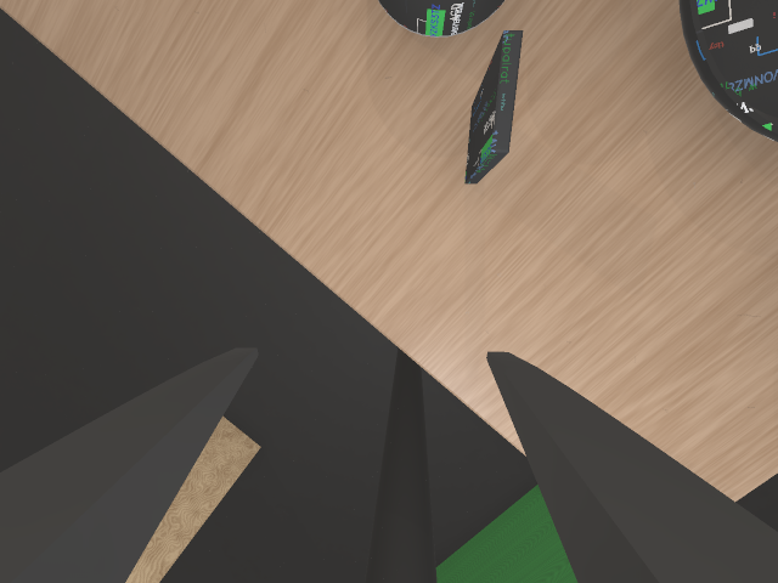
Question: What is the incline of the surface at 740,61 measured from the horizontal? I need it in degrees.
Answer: approximately 0°

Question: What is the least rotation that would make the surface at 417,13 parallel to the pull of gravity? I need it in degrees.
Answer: approximately 0°

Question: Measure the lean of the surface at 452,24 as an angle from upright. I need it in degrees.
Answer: approximately 0°

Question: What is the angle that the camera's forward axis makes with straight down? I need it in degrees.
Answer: approximately 11°

